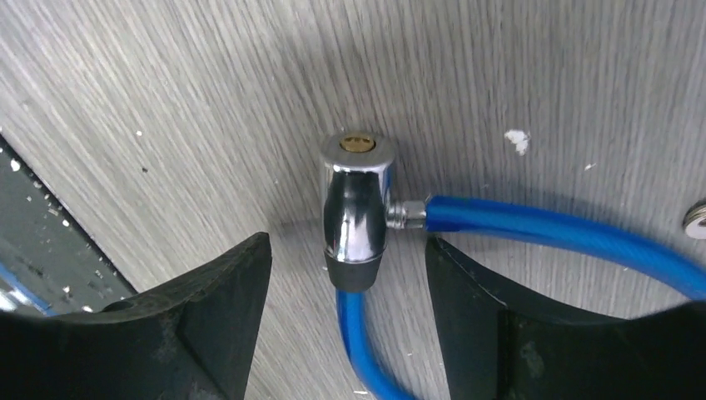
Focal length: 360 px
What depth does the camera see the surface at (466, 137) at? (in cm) 12.2cm
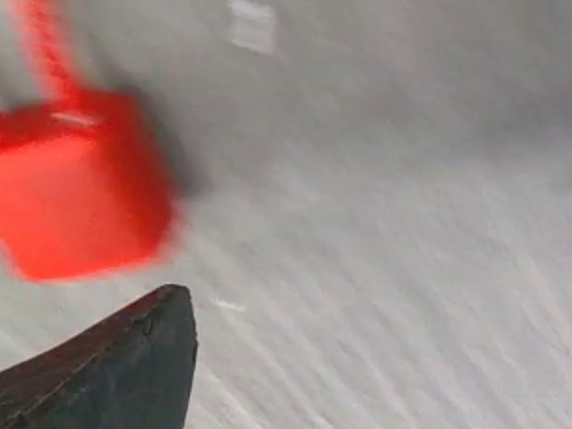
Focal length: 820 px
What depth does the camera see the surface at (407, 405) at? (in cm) 21.1cm
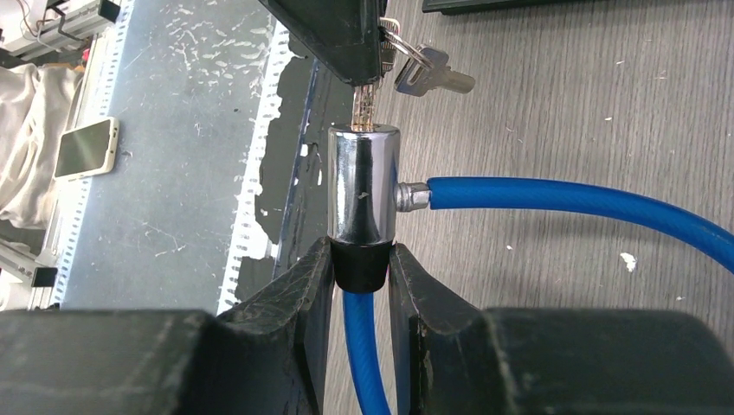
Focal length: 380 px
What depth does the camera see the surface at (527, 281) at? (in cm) 22.8cm
